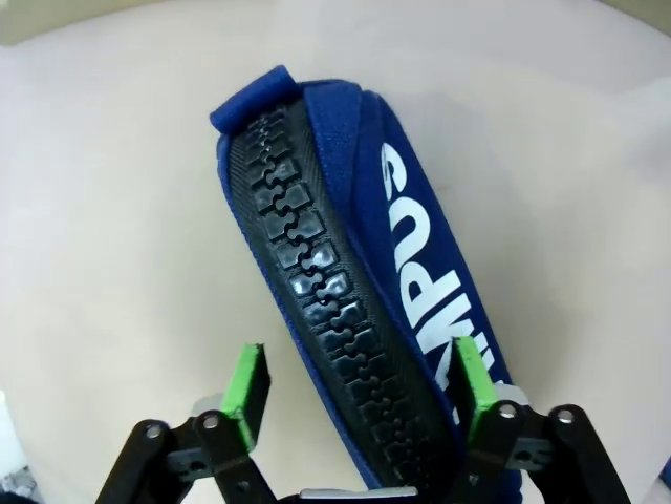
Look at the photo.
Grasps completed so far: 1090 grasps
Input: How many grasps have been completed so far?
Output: So far, 1090 grasps have been completed.
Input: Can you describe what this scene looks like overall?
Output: A long fabric case with a chunky zipper and bold lettering lies at an angle on a pale, plain surface. Two dark gripper fingers with bright green parts reach in from the bottom of the view, one on either side of the case's lower end.
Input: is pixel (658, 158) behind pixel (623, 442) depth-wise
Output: nope
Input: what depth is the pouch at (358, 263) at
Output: Approximately 11.1 cm.
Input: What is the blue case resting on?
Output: The blue case is resting on a pale, cream-coloured surface.
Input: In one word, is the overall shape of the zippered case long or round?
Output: Long
